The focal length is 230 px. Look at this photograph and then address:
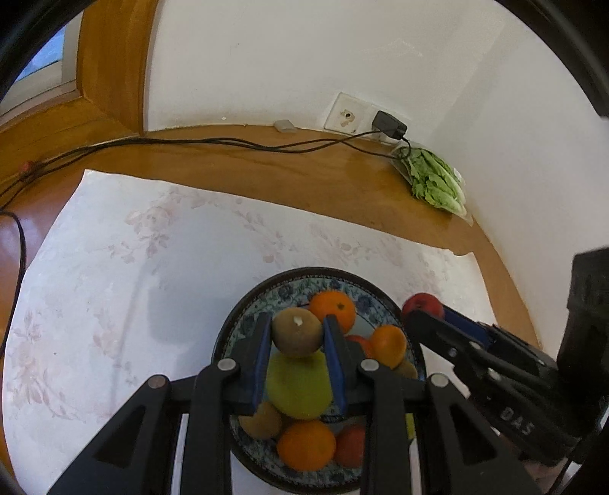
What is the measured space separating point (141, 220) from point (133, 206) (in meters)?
0.021

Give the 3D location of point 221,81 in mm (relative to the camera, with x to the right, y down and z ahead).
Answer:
(-106, -257, 253)

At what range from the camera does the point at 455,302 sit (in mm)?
263

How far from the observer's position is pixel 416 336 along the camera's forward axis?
12.4 centimetres

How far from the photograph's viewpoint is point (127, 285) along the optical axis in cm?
14.0

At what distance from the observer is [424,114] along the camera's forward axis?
1.555ft

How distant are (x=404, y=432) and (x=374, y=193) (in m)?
0.351

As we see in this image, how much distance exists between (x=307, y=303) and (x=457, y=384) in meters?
0.209

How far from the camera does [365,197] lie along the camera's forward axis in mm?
329

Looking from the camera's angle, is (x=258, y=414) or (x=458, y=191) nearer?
(x=258, y=414)

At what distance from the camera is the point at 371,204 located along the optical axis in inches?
12.73

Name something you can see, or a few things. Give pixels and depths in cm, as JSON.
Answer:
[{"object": "white flowered cloth", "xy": [114, 267], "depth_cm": 14.2}, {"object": "brown kiwi", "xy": [297, 337], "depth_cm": 10.6}, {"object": "apple", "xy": [421, 305], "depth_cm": 13.5}, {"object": "wooden table", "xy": [305, 179], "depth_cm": 30.0}, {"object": "blue patterned plate", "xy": [244, 308], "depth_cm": 14.8}]

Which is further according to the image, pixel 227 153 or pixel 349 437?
pixel 227 153

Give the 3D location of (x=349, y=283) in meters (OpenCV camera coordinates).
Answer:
(0.047, 0.020, 0.195)

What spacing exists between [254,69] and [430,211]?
400 millimetres

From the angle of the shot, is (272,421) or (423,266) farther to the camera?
(423,266)

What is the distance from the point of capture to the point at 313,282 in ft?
0.607

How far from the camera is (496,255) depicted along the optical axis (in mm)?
465
